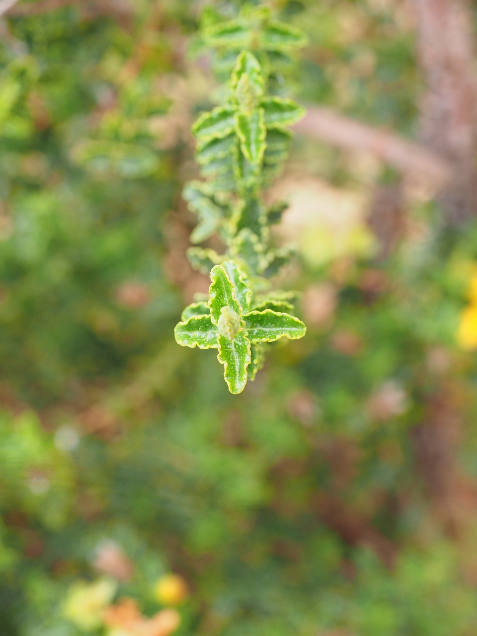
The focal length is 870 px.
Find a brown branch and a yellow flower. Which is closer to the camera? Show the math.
Brown branch: at (376, 145), depth ~ 27.9 cm
Yellow flower: at (88, 602), depth ~ 23.5 cm
Depths: 23.5 < 27.9
Closer to the camera: yellow flower
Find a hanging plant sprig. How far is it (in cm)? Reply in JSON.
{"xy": [241, 204], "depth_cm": 17.2}
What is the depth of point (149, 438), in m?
0.310
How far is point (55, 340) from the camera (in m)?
0.299
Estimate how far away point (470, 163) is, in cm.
28.9
